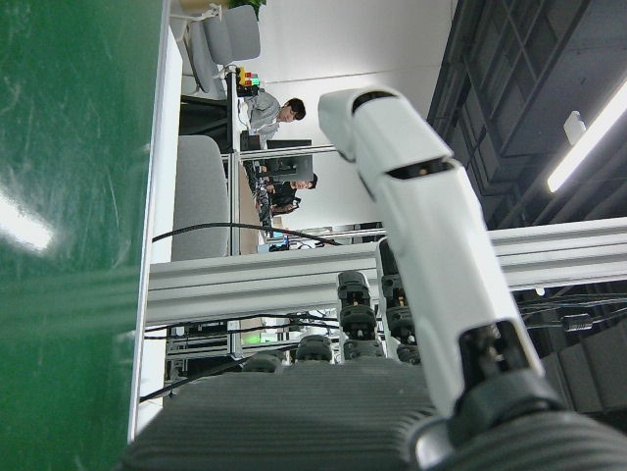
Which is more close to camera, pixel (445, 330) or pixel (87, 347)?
Pixel (445, 330).

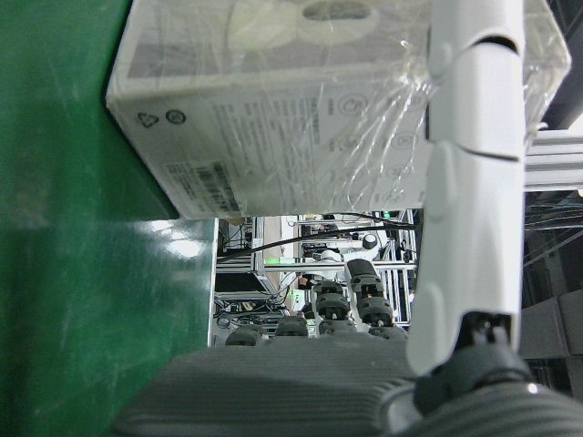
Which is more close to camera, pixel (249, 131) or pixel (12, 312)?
Pixel (12, 312).

